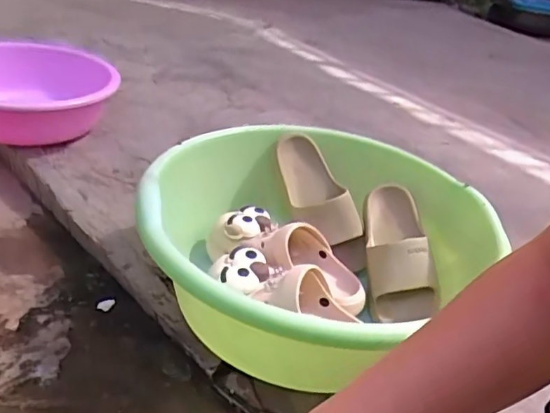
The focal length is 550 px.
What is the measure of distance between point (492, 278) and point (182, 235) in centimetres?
59.4

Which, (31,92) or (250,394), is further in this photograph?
(31,92)

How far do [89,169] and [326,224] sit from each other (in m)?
0.59

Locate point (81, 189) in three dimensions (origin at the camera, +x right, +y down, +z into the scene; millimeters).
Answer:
(-381, -33, 1093)

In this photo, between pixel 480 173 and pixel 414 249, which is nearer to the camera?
pixel 414 249

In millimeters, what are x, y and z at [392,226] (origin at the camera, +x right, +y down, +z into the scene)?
(179, 31, 830)

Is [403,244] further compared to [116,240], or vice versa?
[116,240]

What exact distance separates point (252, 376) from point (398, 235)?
324 millimetres

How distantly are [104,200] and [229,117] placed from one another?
552 mm

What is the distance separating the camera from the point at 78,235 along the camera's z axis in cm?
98.7

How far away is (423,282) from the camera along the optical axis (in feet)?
2.46

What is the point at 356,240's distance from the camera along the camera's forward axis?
832mm

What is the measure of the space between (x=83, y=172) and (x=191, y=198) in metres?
0.45

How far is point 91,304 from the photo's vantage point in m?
0.83

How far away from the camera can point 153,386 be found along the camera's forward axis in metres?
0.69

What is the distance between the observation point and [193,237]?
2.873ft

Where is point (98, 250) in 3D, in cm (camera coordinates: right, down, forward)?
(-29.1, 7.3, 91.2)

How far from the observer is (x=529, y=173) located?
127.6 centimetres

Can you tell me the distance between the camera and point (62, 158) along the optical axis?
1184 mm

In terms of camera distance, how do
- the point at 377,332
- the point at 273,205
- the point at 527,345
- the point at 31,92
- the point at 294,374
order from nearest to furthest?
1. the point at 527,345
2. the point at 377,332
3. the point at 294,374
4. the point at 273,205
5. the point at 31,92

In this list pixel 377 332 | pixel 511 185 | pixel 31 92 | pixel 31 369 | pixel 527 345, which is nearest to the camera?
pixel 527 345

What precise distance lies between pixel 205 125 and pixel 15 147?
465 mm

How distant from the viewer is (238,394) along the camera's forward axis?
2.184ft
